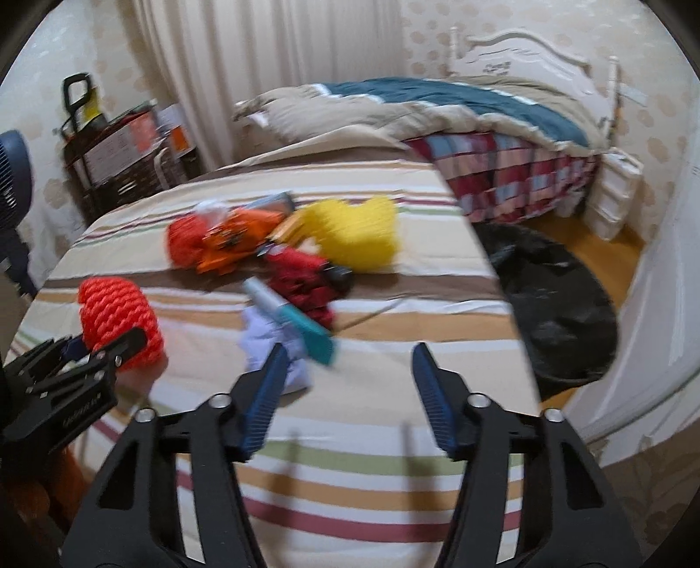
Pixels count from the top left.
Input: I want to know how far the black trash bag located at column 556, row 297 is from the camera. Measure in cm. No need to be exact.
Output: roughly 34 cm
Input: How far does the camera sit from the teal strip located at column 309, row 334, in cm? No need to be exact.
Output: roughly 16 cm
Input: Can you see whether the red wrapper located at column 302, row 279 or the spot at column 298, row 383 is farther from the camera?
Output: the red wrapper located at column 302, row 279
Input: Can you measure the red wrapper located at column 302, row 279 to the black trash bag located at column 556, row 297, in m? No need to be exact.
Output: roughly 0.39 m
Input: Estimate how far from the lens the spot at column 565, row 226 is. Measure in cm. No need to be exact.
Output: roughly 125 cm
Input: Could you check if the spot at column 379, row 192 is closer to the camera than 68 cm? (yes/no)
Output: yes
